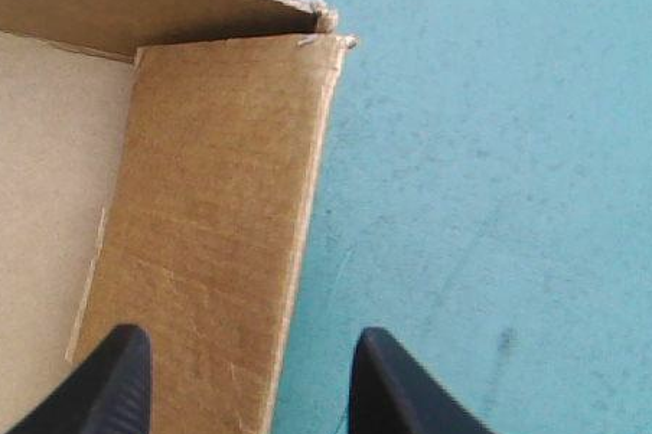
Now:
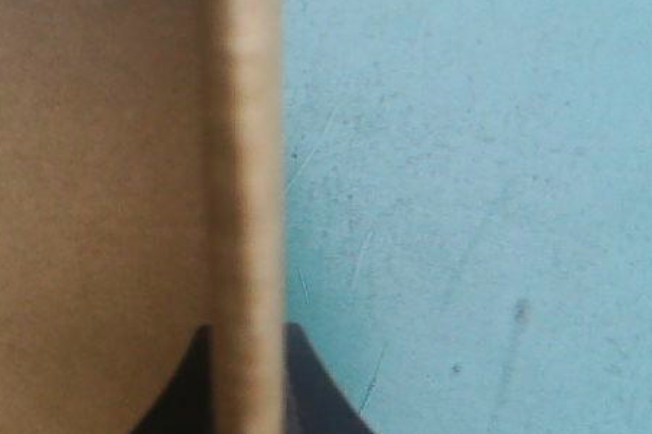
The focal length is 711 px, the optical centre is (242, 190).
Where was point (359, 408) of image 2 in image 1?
out of view
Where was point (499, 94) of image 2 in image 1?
[497, 103]
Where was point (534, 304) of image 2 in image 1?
[521, 334]
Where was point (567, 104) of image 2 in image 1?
[570, 117]
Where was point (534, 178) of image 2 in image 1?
[529, 197]
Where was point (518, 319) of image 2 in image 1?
[503, 349]
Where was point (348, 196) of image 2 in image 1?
[327, 211]
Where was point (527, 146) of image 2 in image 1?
[524, 162]
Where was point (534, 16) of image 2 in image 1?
[541, 16]
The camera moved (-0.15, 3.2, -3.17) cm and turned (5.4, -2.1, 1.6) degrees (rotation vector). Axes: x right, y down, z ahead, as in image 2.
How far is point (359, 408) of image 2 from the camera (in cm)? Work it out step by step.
Match in image 1: out of view, so can't triangulate
Depth by eye ≈ 30.7 cm
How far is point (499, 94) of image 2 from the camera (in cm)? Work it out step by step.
Match in image 1: (497, 103)
Lens distortion: small
Corrected for the turn = (497, 103) rotated by (-5.4, 2.1, -1.6) degrees = (523, 162)
Shift in y = 162 - 94 = 68 px
Pixels from centre = 162 - 190 = -28 px
Depth = (focal length · move down - pixels from centre · move ahead) / shift = (711 · 3.2 - (-28) · (-3.17)) / 68 = (2275.2 - 88.76) / 68 = 2186.44 / 68 = 32.2 cm
